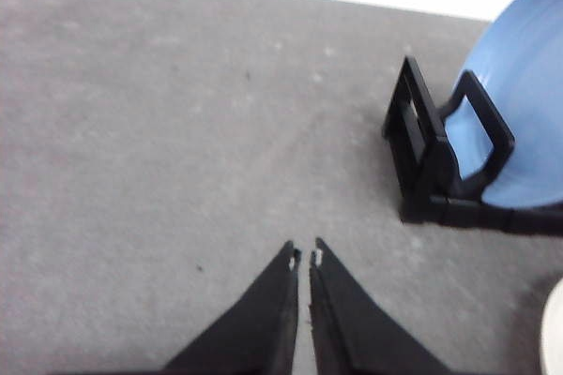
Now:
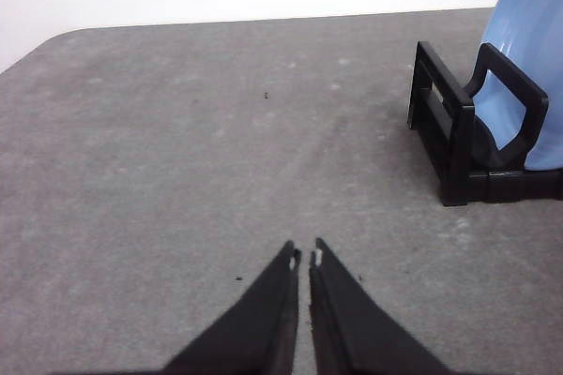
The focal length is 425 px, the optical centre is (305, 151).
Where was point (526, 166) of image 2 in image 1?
[483, 199]
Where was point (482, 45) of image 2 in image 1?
[464, 72]
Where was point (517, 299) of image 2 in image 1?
[452, 324]
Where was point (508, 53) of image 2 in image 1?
[486, 85]
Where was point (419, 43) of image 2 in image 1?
[407, 58]
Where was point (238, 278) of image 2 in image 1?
[199, 268]
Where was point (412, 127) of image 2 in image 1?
[385, 136]
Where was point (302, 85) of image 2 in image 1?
[285, 71]
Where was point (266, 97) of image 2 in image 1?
[247, 76]
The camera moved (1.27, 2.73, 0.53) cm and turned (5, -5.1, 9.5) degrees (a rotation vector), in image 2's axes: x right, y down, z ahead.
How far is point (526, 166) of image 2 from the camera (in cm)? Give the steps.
In image 1: (483, 199)
Lens distortion: small
With the camera's turn undone = (483, 199) rotated by (-5, 5.1, -9.5) degrees = (541, 205)
Disparity in y = 205 - 166 = 39 px
Pixels from centre = 205 - 151 = 54 px
Depth = (focal length * move down - pixels from centre * move ahead) / disparity = (425 * 2.73 - 54 * 0.53) / 39 = (1160.25 - 28.62) / 39 = 1131.63 / 39 = 29.0 cm
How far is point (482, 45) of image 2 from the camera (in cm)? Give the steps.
In image 1: (464, 72)
Lens distortion: small
With the camera's turn undone = (464, 72) rotated by (-5, 5.1, -9.5) degrees = (493, 79)
Disparity in y = 79 - 45 = 34 px
Pixels from centre = 79 - 151 = -72 px
Depth = (focal length * move down - pixels from centre * move ahead) / disparity = (425 * 2.73 - (-72) * 0.53) / 34 = (1160.25 - (-38.16)) / 34 = 1198.41 / 34 = 35.2 cm
